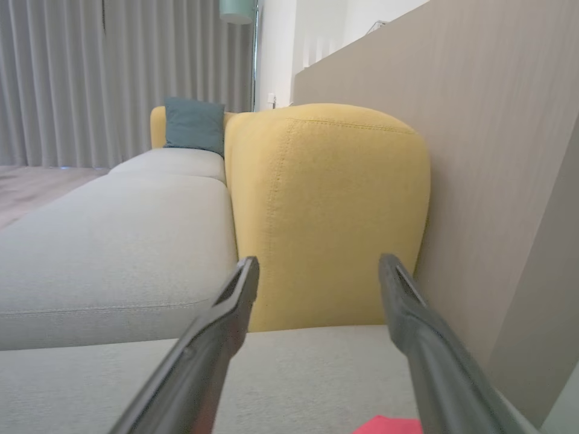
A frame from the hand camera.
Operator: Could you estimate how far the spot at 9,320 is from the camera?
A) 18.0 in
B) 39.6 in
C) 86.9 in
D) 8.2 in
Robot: A
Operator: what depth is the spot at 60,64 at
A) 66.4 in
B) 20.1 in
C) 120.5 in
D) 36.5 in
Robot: C
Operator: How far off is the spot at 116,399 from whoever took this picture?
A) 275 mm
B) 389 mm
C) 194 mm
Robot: A
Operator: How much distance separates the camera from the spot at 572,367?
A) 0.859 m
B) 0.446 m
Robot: B
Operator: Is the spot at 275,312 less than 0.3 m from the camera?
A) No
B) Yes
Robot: A
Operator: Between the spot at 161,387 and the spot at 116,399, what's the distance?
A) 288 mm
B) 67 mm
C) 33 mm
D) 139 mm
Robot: A
